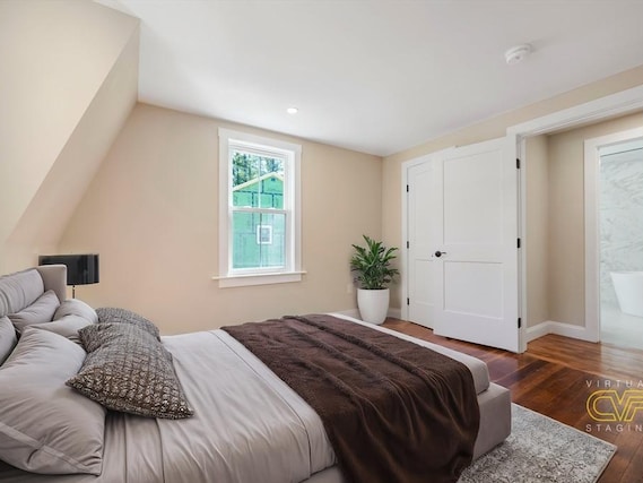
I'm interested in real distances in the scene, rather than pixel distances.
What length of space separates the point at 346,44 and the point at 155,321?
9.70 feet

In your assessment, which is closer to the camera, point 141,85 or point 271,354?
point 271,354

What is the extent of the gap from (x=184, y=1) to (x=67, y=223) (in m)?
2.07

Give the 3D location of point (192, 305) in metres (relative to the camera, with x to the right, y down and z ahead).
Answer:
(-1.33, 0.67, 3.27)

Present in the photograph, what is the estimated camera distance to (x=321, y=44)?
2.12 m

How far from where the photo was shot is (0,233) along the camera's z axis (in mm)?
1845

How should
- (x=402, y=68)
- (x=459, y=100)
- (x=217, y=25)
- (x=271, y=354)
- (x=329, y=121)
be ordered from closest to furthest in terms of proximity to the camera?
(x=271, y=354), (x=217, y=25), (x=402, y=68), (x=459, y=100), (x=329, y=121)

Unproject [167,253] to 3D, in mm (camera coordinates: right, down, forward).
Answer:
(-1533, 124, 3169)

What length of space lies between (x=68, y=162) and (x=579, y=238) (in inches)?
187

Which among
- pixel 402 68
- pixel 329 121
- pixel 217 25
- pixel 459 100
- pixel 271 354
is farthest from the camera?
pixel 329 121

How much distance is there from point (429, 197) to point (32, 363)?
3.92 m

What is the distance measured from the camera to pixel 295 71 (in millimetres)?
2455

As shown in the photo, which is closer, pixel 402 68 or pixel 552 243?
pixel 402 68

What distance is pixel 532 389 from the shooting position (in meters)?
2.23

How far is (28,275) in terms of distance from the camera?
1569 mm

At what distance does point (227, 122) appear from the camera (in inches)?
137

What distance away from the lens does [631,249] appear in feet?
15.1

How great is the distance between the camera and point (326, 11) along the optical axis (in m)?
1.82

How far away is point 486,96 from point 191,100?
2762mm

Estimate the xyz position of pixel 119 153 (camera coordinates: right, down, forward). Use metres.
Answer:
(-1.87, -0.82, 2.95)

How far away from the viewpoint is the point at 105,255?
2890 millimetres

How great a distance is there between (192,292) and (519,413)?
9.79ft
